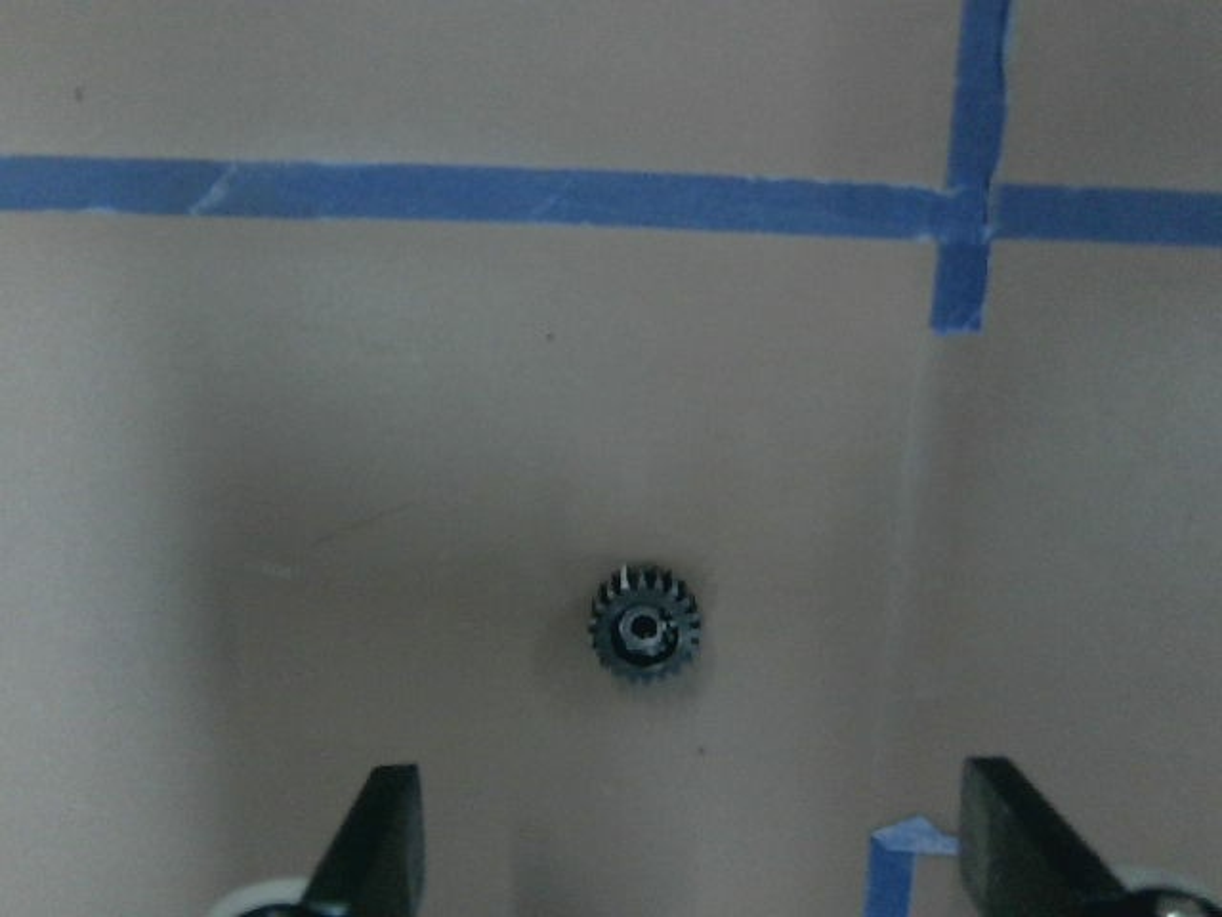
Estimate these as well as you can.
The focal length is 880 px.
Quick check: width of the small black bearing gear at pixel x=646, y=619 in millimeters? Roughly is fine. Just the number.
21
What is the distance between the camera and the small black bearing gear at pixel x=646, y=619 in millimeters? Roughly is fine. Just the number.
171
